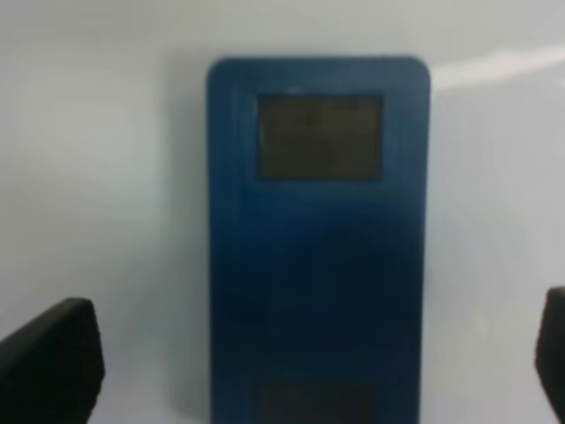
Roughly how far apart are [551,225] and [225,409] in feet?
0.319

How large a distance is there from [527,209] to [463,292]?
27 millimetres

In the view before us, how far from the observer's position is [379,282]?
0.436 ft

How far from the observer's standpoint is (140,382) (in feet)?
0.494

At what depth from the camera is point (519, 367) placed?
0.485 feet

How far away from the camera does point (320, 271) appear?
0.436ft

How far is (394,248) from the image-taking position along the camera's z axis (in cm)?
13.2

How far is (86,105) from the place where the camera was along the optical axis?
14.7 cm

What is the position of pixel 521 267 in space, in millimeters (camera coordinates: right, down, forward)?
(64, 15, 144)

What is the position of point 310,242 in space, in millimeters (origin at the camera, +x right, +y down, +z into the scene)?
(7, 8, 132)

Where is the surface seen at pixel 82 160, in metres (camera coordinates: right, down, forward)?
(-0.055, -0.013, 0.148)

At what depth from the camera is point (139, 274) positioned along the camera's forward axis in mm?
149

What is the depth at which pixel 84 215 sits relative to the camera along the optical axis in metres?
0.149

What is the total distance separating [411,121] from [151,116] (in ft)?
0.225

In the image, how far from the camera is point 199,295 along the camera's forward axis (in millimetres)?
148

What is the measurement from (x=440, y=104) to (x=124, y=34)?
85mm

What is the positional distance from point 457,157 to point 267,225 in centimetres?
5.5

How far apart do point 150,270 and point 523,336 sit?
10.3 centimetres
